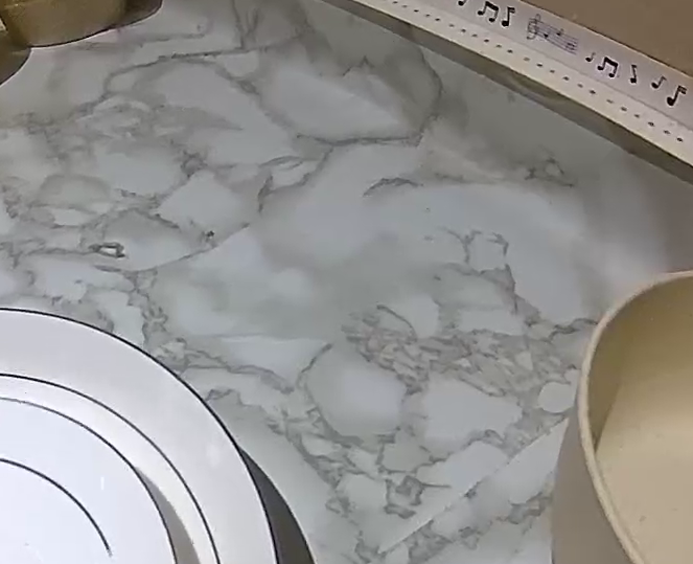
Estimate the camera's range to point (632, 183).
~27.6 cm
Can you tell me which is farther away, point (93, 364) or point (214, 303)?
point (214, 303)
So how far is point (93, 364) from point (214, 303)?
~8.3 cm
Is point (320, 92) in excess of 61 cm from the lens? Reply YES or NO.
NO
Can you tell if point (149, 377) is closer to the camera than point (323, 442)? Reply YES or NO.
YES
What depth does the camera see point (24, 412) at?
~18.6 cm
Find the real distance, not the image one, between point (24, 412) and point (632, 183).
~22.2 cm
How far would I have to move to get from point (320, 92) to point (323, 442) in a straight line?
~21.1 cm
